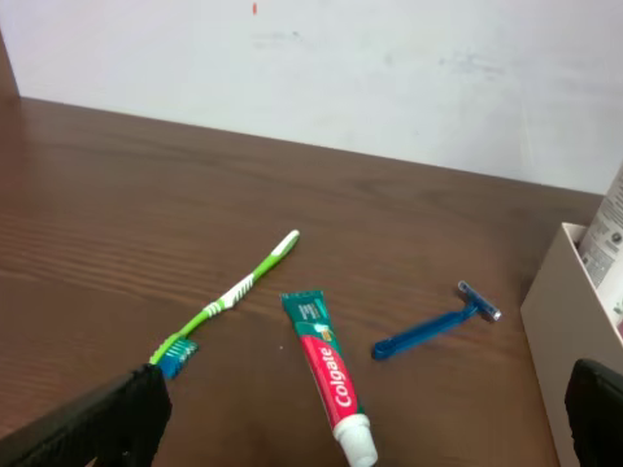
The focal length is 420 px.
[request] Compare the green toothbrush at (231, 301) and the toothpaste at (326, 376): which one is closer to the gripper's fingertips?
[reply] The toothpaste.
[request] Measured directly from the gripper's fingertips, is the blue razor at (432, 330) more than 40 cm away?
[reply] No.
